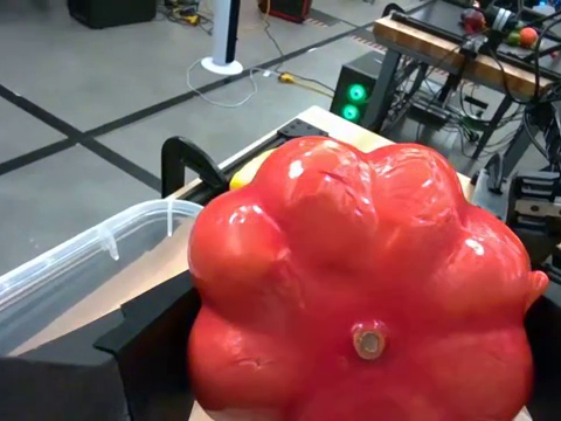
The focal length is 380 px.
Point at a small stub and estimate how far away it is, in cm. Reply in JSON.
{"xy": [366, 343], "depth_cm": 7.1}
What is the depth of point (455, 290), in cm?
7.1
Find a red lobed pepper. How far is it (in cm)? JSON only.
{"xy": [365, 281], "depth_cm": 7.1}
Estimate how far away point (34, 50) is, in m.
2.32
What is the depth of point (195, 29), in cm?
317.0
